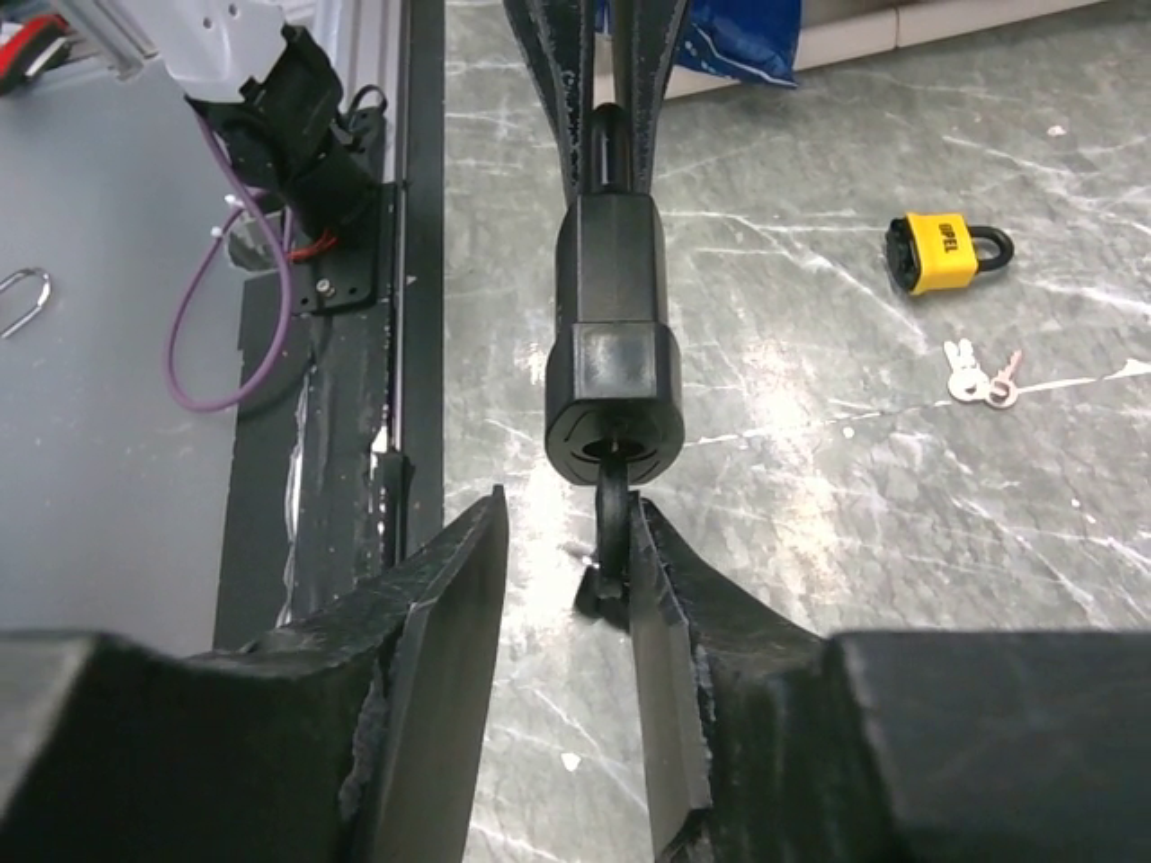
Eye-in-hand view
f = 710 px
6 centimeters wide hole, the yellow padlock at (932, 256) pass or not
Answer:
yes
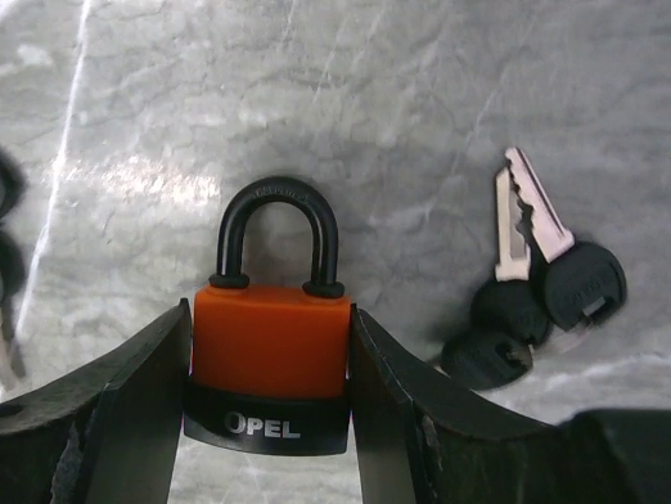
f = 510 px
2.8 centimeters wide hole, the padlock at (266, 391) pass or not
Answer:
no
